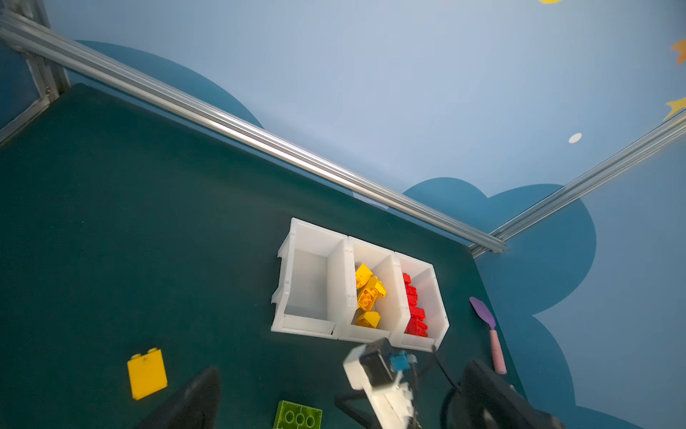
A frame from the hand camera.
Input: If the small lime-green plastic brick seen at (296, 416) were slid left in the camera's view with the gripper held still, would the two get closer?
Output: No.
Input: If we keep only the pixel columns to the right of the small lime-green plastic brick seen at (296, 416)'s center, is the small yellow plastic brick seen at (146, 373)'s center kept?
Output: No.
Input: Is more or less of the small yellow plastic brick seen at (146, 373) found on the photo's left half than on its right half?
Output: More.
